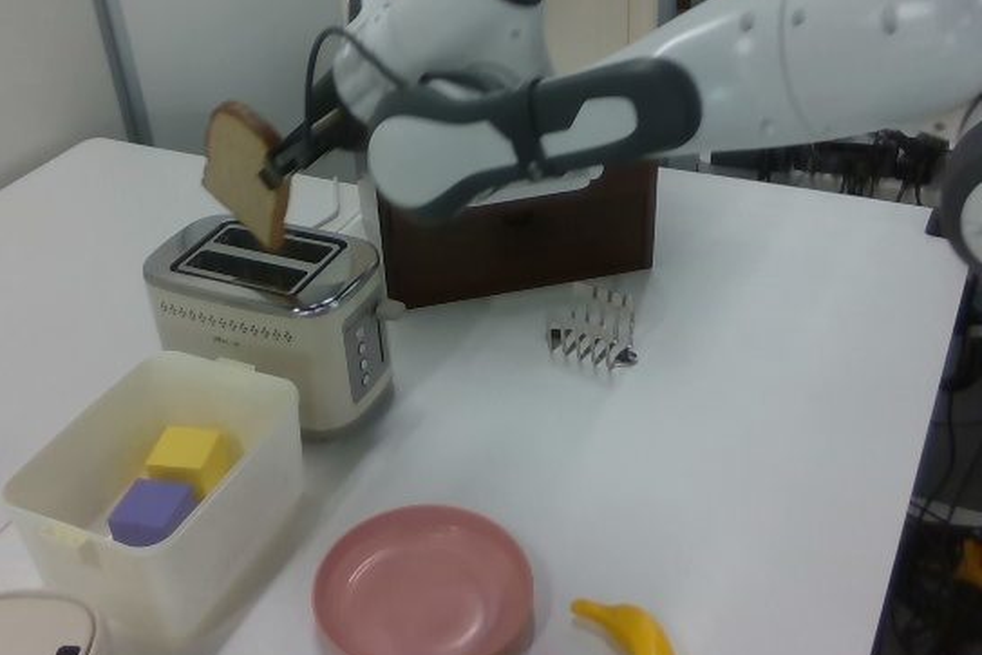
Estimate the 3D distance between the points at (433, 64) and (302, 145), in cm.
17.7
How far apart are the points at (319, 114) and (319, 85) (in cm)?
2.5
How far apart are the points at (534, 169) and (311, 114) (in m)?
0.290
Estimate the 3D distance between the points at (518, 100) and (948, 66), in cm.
25.3
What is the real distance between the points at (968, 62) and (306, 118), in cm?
55.8
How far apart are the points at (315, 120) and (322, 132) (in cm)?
1.3
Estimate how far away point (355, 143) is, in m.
0.963
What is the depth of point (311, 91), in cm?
96.5
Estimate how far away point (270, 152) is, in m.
0.975
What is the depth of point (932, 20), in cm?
59.5
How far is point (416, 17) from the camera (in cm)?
83.3
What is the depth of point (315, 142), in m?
0.971
